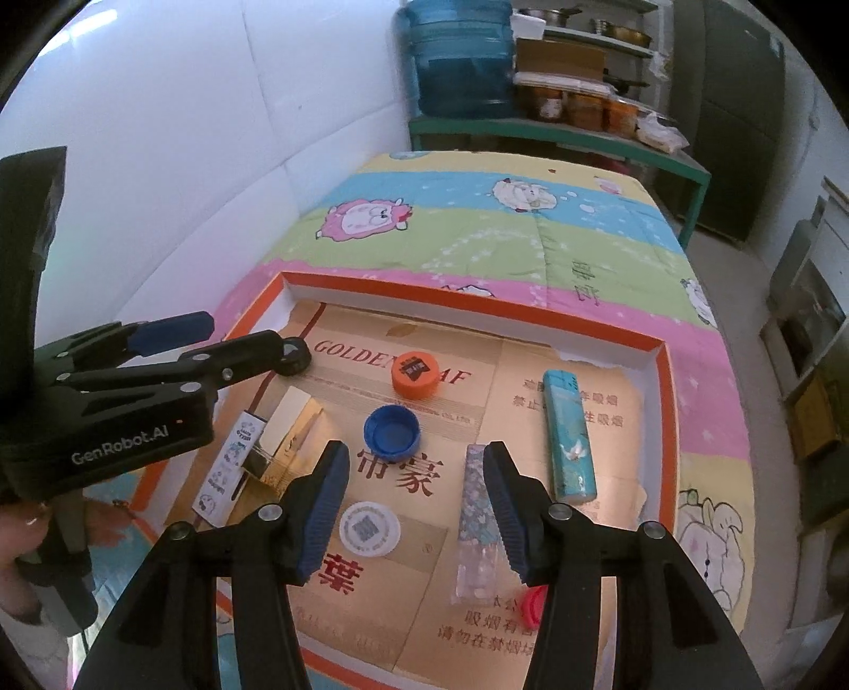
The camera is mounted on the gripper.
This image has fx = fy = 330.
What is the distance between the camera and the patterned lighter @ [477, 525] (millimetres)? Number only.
136

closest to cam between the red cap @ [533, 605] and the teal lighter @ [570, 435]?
red cap

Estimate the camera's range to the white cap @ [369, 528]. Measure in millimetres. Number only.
146

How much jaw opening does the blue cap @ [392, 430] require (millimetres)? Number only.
32

